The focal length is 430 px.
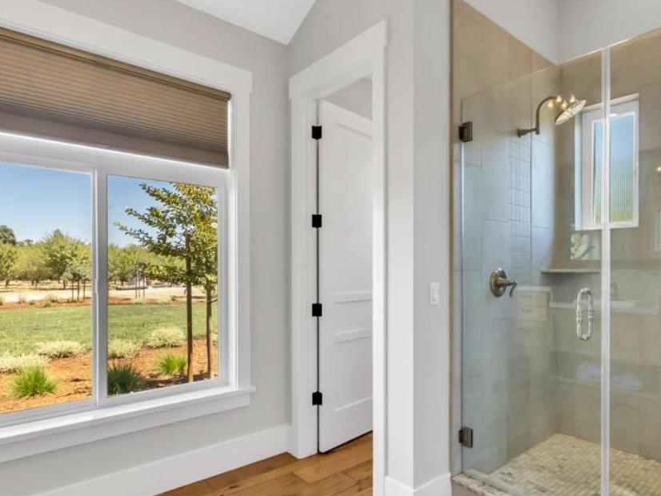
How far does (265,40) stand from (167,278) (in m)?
1.54

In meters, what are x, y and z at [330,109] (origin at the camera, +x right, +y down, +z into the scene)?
(0.01, -0.86, 2.77)

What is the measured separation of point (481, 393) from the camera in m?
2.17

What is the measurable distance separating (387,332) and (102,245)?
1.49 m

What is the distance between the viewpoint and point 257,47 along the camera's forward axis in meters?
2.70

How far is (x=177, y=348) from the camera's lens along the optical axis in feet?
8.16

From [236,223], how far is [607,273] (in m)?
1.96

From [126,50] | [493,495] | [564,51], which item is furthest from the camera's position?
[564,51]

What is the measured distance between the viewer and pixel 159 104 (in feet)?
7.80

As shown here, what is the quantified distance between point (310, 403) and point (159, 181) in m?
1.58

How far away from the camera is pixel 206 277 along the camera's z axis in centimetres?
258

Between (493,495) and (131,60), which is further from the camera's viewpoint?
(131,60)

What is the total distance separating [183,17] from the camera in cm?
244

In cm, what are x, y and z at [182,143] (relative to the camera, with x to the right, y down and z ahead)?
(-80, -56, 244)

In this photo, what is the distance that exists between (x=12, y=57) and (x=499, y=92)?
7.40 feet

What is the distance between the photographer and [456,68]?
2.14m

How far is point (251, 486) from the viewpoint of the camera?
2.32 metres

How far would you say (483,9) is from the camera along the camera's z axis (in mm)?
2357

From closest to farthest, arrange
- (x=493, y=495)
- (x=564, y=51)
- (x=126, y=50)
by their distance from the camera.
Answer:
(x=493, y=495) → (x=126, y=50) → (x=564, y=51)

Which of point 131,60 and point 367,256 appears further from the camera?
point 367,256

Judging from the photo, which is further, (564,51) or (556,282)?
(564,51)

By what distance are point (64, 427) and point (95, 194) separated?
3.64 feet

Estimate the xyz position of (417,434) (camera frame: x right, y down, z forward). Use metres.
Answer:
(0.40, 0.86, 1.93)
